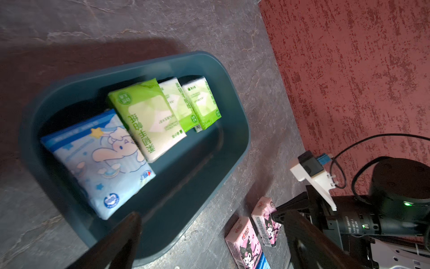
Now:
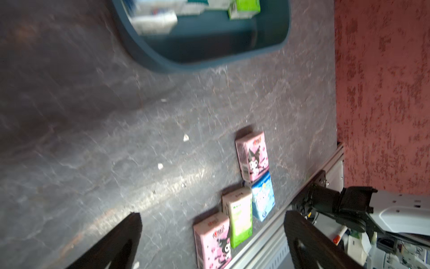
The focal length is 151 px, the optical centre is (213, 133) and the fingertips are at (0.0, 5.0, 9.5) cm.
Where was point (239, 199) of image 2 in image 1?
out of view
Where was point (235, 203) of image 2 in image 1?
out of view
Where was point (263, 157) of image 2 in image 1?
[254, 244]
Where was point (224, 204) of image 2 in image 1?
out of view
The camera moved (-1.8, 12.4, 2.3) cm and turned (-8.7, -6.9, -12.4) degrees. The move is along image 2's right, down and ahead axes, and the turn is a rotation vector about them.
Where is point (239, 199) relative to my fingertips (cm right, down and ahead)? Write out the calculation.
Same point in image 1: out of view, so can't triangulate
Depth ≈ 24.6 cm
Right of the camera ≈ 4.2 cm
Down from the camera ≈ 10.1 cm
Offset = (right, down, depth) - fingertips = (4.2, 10.1, 24.6) - (0.0, 5.0, 9.5) = (4.2, 5.1, 15.1) cm
Between the fingers? no
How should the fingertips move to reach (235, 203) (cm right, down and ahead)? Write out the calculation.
Same point in image 1: out of view, so can't triangulate
Depth ≈ 24.0 cm
Right of the camera ≈ 3.6 cm
Down from the camera ≈ 10.4 cm
Offset = (right, down, depth) - fingertips = (3.6, 10.4, 24.0) - (0.0, 5.0, 9.5) = (3.6, 5.4, 14.5) cm
Between the fingers? no
